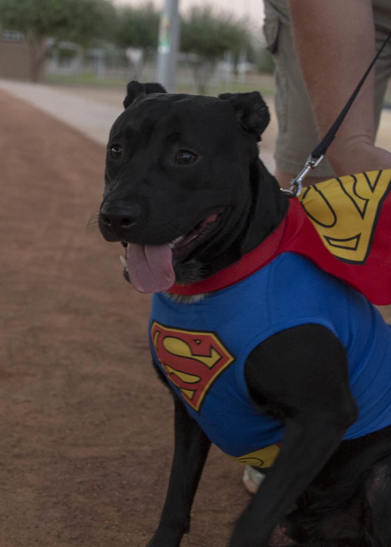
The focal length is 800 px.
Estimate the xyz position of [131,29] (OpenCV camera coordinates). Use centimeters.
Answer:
(-405, -1536, 4970)

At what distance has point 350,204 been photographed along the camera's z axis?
7.52 feet

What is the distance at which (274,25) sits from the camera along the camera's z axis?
320cm

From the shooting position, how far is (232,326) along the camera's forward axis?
2039 mm

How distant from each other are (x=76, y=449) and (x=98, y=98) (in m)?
24.4

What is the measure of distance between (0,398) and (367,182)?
203 cm

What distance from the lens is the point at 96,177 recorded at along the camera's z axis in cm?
1028

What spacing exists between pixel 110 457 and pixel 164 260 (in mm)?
1338

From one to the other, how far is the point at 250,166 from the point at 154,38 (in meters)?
50.1

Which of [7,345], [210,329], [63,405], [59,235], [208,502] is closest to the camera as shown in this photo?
[210,329]

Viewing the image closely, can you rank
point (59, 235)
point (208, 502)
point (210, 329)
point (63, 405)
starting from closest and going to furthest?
point (210, 329), point (208, 502), point (63, 405), point (59, 235)

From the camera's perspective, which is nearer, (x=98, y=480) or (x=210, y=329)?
(x=210, y=329)

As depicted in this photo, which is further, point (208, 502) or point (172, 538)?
point (208, 502)

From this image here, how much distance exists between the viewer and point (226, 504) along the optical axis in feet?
9.66

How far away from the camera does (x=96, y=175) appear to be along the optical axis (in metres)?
10.4

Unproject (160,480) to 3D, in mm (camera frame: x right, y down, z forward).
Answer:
(-130, 771, 3009)

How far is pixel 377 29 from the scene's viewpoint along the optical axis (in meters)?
3.09

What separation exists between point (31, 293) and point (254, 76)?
60834mm

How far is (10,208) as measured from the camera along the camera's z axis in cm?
807

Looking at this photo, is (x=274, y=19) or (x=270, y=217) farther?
(x=274, y=19)

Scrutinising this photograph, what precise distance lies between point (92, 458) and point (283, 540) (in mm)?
794

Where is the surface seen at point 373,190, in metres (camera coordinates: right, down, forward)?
(0.51, -0.24, 2.29)

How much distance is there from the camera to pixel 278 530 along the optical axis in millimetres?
2917
